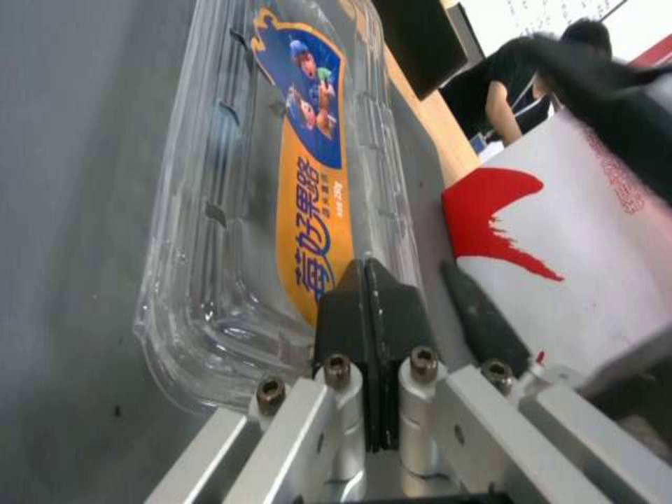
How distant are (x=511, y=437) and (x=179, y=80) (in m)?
0.159

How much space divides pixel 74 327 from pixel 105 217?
28 mm

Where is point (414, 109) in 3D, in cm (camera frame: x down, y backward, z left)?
(-15.2, -46.4, -10.8)

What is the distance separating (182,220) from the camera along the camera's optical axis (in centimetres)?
13.3

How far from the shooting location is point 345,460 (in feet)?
0.323

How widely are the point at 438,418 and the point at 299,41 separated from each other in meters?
0.155

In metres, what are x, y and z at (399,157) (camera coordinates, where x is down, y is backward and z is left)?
(-0.075, -0.342, -0.064)

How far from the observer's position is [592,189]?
27.1 cm

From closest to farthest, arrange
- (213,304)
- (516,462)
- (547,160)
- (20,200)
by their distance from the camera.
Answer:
1. (516,462)
2. (20,200)
3. (213,304)
4. (547,160)

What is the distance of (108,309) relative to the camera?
0.098 m

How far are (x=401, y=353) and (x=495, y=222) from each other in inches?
10.46

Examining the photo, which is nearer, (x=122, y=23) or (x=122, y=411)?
(x=122, y=411)

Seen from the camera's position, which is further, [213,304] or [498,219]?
[498,219]

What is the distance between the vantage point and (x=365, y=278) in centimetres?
13.7

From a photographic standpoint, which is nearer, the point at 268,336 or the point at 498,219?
the point at 268,336

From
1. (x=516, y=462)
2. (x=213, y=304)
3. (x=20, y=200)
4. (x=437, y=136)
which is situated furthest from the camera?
(x=437, y=136)

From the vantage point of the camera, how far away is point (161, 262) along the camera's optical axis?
0.389ft

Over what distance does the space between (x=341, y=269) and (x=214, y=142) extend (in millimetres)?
74

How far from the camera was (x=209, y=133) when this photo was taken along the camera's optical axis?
0.510 feet

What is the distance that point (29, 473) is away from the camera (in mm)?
75

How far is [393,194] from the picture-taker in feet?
0.979

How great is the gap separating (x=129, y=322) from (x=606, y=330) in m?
0.291

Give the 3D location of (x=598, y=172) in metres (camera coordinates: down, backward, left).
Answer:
(-0.052, -0.273, -0.212)
